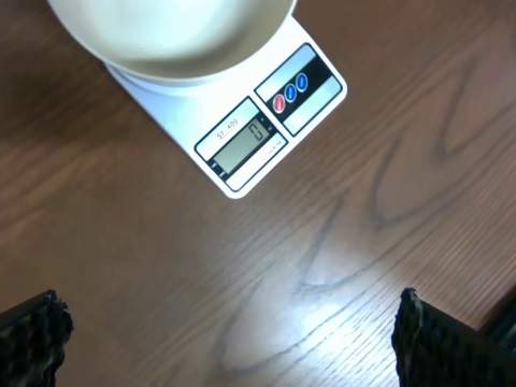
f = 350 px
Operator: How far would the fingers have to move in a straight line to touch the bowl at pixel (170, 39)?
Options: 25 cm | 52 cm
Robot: 25 cm
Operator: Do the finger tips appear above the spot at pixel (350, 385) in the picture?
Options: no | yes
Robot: yes
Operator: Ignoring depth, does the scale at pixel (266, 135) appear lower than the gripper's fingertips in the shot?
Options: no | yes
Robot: no
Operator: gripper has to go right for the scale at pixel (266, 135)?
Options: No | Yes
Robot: Yes
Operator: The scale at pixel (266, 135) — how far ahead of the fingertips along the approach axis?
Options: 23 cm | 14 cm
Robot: 23 cm
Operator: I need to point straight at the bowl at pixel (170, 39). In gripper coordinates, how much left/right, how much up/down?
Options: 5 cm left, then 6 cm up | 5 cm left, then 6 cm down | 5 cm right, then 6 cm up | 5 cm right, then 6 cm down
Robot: 5 cm left, then 6 cm up
